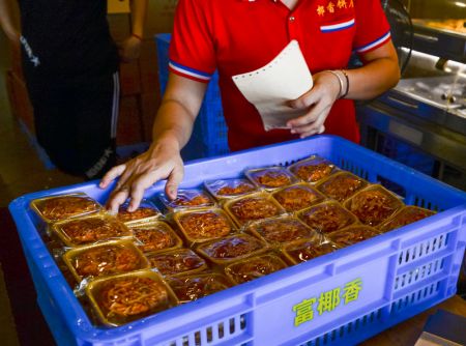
- lens-to-black pants at <78, 122> distance: 2.59 meters.
- camera-to-point at <333, 176> distance: 1.72 meters.
- the white paper packet at <277, 86> distance to camera: 1.71 meters.
- d(the black pants at <78, 122>, the white paper packet at <277, 86>): 1.08 meters.
